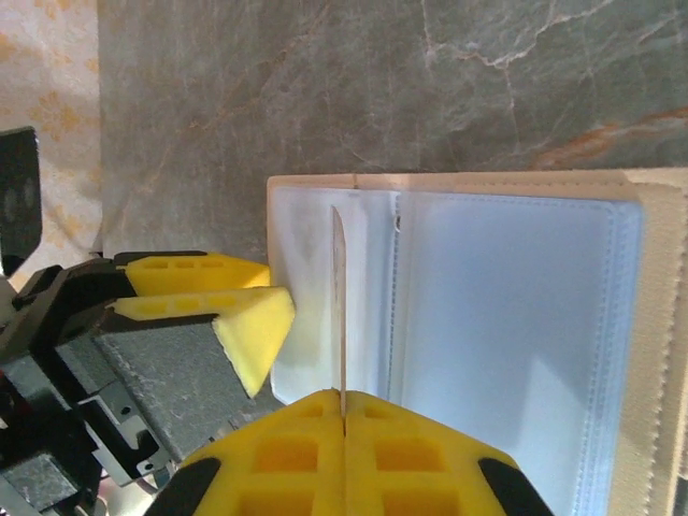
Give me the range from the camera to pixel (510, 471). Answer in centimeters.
Estimated at 6.0 cm.
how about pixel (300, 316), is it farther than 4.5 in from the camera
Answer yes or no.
yes
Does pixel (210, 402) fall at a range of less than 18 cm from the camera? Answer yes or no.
yes
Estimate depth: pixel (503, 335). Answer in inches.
Estimated at 4.2 in.
